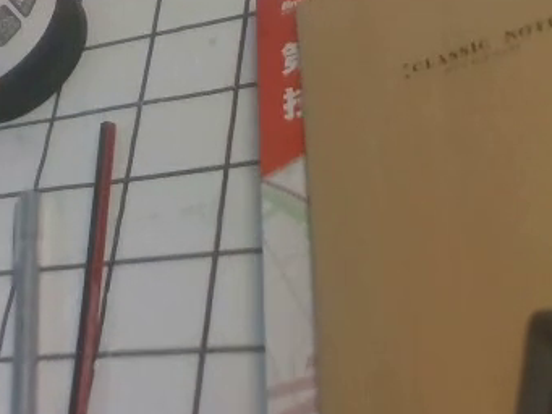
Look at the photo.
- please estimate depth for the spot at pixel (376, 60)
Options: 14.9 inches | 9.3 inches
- 14.9 inches
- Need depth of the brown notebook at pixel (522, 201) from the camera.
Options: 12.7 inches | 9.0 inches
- 12.7 inches
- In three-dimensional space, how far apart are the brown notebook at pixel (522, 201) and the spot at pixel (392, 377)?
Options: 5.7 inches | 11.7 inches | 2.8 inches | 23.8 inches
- 2.8 inches
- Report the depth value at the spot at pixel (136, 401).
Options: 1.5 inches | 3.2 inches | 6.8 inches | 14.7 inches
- 14.7 inches
